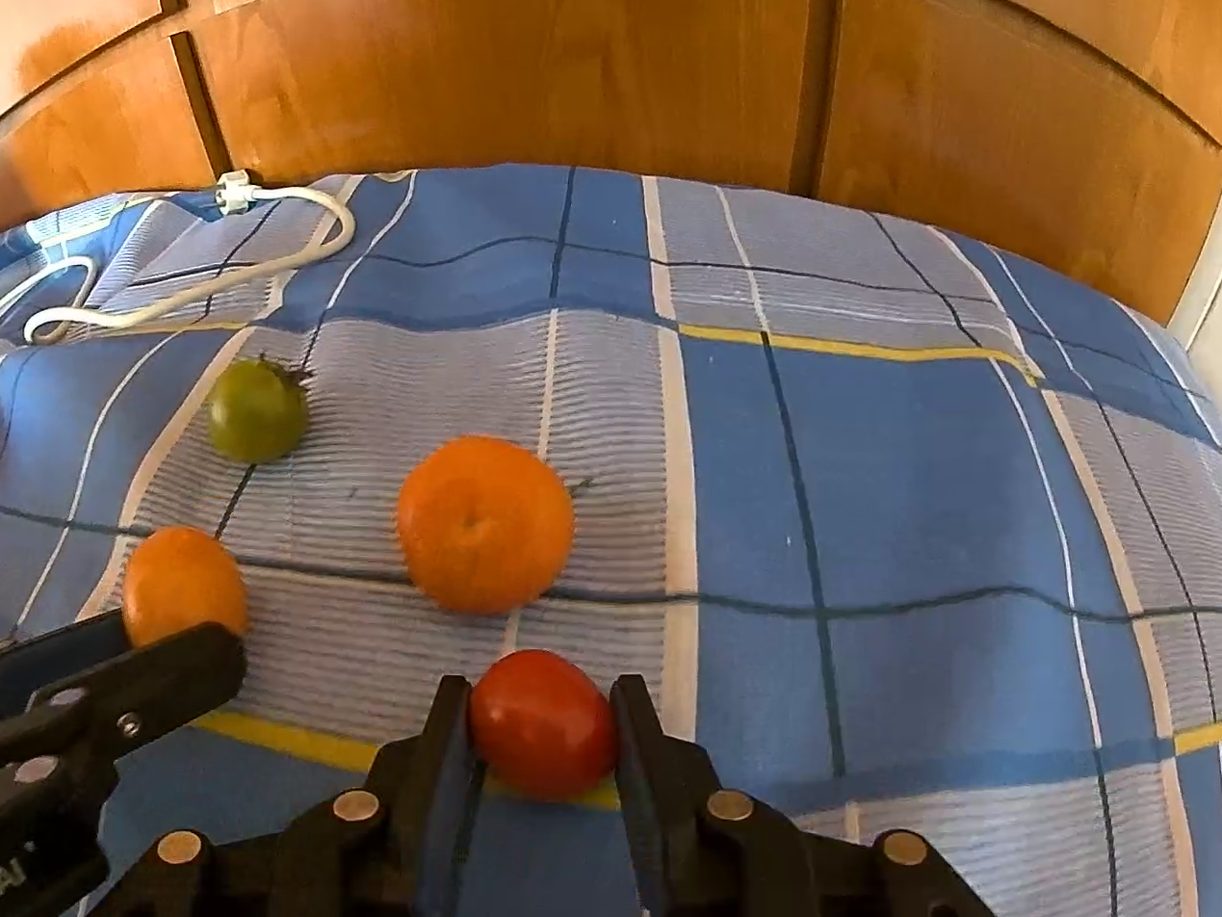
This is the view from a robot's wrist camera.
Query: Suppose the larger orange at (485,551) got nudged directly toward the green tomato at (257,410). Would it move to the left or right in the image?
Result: Left.
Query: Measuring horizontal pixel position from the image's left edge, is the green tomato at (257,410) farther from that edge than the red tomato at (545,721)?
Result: No.
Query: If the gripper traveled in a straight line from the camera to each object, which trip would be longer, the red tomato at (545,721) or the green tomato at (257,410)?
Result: The green tomato.
